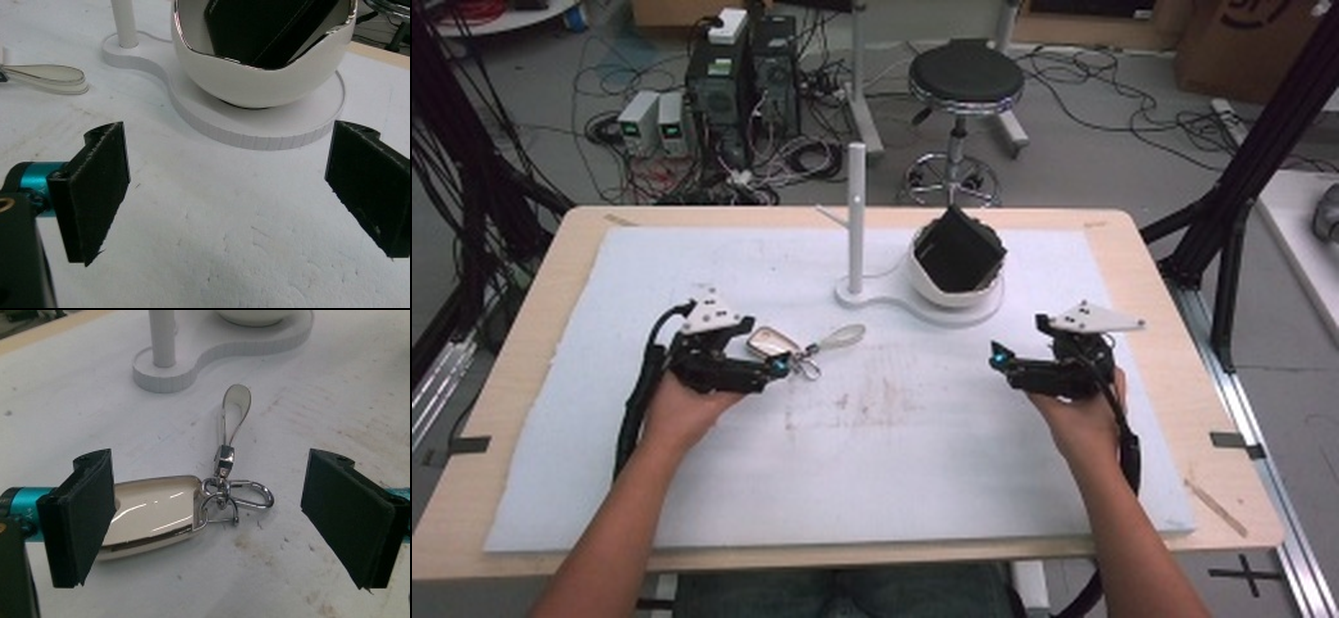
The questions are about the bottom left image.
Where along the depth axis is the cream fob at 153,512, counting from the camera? About 153 millimeters
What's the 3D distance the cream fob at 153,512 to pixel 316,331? About 294 millimeters
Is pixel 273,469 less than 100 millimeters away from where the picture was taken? No
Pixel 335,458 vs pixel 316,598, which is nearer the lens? Pixel 335,458
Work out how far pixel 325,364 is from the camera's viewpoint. About 282 millimeters
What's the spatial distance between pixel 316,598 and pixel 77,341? About 315 millimeters
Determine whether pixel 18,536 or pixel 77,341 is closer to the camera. Pixel 18,536
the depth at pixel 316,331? About 327 millimeters
